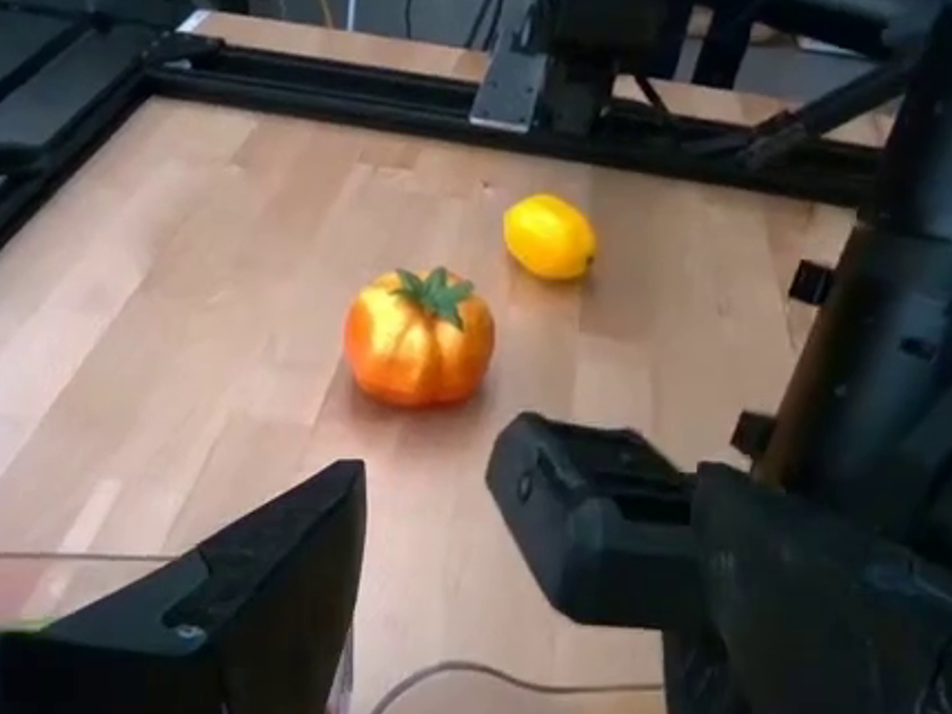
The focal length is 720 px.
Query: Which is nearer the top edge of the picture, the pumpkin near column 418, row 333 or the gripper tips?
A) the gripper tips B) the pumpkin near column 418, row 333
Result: B
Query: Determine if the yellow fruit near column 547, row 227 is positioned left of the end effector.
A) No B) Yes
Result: A
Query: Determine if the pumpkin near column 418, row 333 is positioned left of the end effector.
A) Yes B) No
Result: A
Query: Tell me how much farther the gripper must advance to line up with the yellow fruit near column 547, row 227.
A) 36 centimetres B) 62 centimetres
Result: A
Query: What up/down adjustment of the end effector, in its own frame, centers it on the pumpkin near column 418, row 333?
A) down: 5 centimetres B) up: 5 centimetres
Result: A
